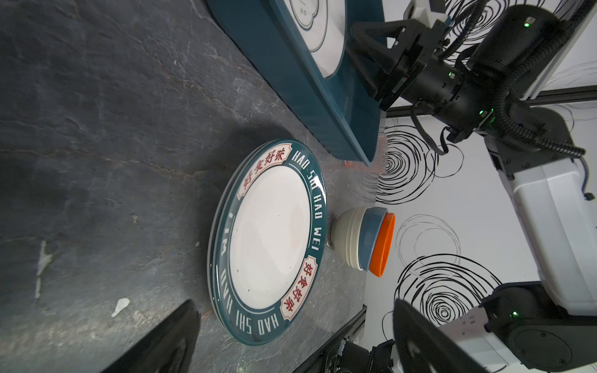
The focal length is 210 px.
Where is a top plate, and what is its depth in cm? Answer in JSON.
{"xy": [270, 231], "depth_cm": 24.0}
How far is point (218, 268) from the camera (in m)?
0.15
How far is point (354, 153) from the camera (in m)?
0.32
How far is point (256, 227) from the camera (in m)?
0.22
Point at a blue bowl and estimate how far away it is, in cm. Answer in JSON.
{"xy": [376, 213], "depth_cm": 37.4}
